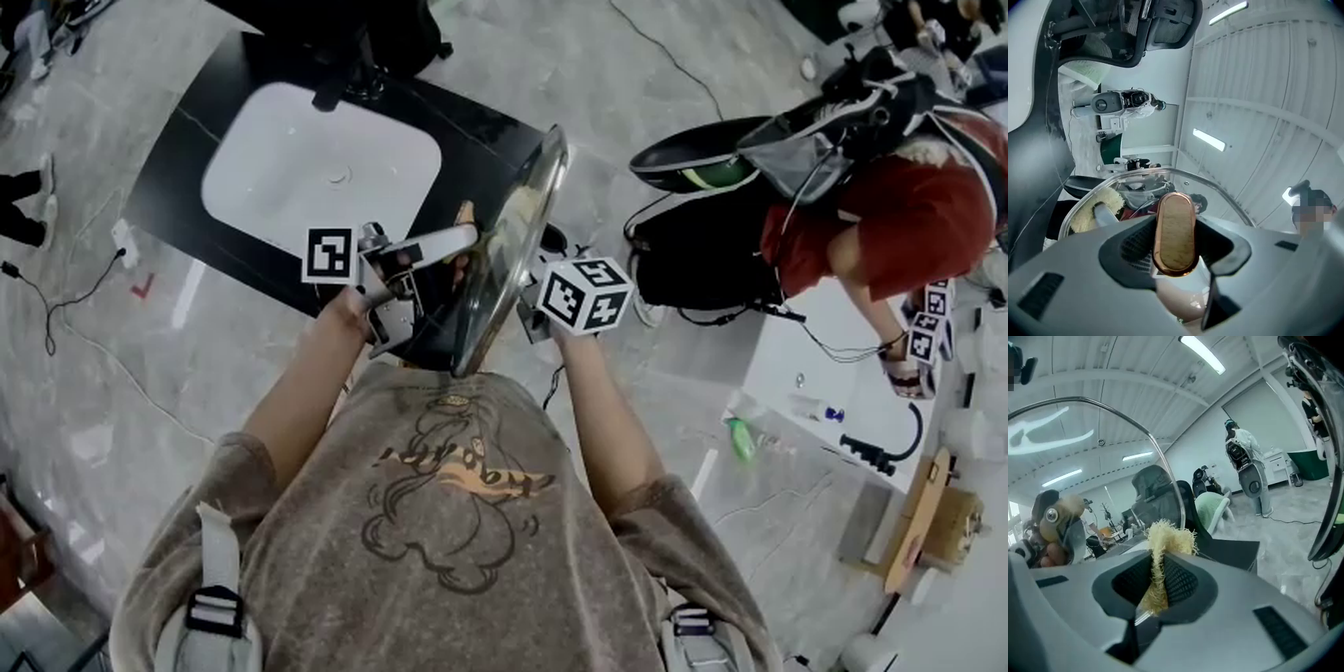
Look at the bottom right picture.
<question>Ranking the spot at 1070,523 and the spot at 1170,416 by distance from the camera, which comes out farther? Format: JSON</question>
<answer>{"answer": "spot at 1170,416"}</answer>
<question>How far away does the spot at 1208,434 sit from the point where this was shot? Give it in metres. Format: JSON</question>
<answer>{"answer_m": 2.69}</answer>
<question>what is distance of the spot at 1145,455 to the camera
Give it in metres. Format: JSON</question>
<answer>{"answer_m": 3.24}</answer>
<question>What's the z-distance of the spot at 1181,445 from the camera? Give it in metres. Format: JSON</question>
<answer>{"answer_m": 3.44}</answer>
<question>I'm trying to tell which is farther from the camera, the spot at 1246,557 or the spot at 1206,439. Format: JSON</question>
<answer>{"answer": "spot at 1206,439"}</answer>
